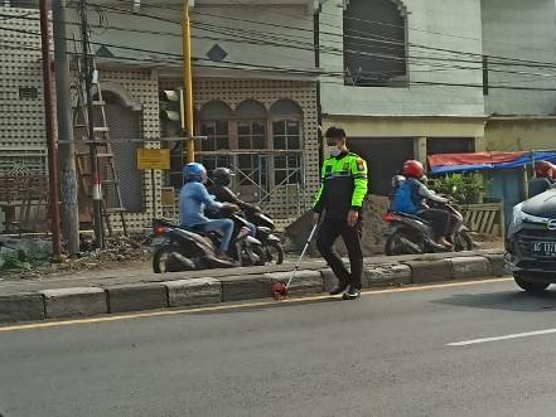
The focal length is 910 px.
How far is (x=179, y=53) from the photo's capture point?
2267 cm

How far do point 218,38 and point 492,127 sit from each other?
403 inches

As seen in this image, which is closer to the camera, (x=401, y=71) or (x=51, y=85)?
(x=51, y=85)

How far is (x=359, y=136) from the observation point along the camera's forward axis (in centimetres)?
2539

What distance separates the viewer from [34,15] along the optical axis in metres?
19.5

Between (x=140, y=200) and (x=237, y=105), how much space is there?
11.7ft

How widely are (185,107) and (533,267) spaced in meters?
13.2

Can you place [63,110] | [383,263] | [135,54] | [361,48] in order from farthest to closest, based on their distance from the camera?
1. [361,48]
2. [135,54]
3. [63,110]
4. [383,263]

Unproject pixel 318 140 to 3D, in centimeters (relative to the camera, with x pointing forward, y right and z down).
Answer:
(2372, 106, -178)

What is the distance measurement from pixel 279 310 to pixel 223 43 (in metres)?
15.2

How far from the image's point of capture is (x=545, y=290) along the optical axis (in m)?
9.73

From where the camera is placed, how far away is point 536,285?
379 inches

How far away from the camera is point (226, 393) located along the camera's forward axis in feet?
18.1

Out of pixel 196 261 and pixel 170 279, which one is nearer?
pixel 170 279

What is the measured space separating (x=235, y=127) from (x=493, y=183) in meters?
6.92

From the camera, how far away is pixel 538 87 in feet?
97.6

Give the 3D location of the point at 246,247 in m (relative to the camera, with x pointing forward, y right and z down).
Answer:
(13.05, -0.45, 0.56)

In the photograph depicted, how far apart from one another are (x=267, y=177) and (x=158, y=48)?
416cm

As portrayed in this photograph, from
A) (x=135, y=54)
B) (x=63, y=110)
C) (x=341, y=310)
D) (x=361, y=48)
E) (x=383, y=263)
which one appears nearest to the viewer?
(x=341, y=310)

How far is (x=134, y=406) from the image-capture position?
208 inches

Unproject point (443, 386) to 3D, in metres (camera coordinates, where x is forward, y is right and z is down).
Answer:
(5.53, 1.02, 1.10)

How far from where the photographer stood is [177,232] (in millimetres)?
12214

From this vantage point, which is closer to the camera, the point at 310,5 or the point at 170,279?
the point at 170,279
